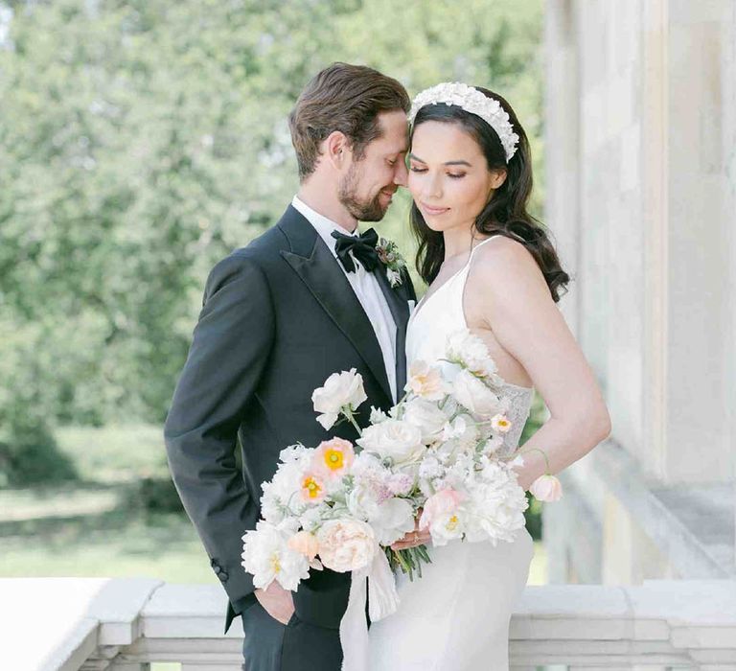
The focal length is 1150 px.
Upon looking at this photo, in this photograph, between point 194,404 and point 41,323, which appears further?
point 41,323

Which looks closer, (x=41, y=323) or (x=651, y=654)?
(x=651, y=654)

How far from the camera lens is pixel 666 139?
190 inches

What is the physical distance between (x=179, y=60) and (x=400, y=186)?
520 inches

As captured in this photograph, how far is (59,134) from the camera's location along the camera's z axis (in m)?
15.5

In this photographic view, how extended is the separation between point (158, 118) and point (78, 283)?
288 centimetres

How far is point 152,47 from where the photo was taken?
15508mm

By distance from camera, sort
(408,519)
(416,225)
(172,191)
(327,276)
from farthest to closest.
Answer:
1. (172,191)
2. (416,225)
3. (327,276)
4. (408,519)

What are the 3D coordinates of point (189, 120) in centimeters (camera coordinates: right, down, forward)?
(-237, -285, 1527)

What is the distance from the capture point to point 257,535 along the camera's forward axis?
2.06 m

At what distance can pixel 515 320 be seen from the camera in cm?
230

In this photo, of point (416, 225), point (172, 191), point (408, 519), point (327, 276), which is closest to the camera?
point (408, 519)

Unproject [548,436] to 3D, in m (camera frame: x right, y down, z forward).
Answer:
(0.35, 0.20, 2.26)

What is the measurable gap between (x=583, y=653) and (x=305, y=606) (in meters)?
0.84

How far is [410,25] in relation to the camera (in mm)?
16891

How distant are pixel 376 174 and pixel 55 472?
20.4 metres

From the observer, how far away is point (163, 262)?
16.1 m

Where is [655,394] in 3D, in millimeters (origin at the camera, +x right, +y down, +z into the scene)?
(1268, 260, 5066)

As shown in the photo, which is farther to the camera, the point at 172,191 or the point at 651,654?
the point at 172,191

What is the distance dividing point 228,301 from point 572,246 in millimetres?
8132

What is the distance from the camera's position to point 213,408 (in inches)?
93.0

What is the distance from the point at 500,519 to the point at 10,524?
60.1ft

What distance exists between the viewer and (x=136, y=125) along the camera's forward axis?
15.2m
